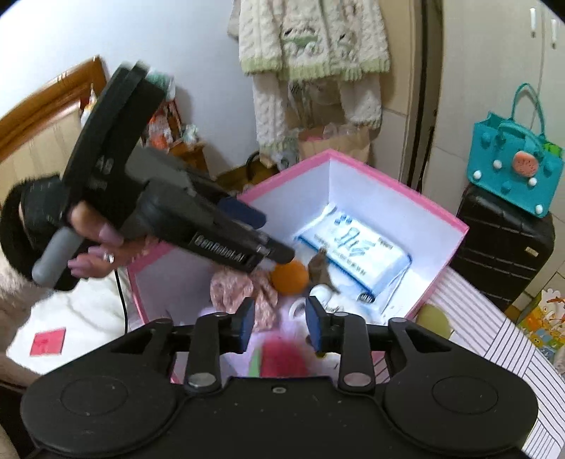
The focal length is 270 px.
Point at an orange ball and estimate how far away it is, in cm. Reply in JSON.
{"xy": [289, 279], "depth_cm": 26.6}
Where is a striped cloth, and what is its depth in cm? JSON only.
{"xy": [483, 330], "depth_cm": 24.0}
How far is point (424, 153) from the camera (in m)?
0.947
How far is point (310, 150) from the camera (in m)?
1.006
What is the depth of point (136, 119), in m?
0.110
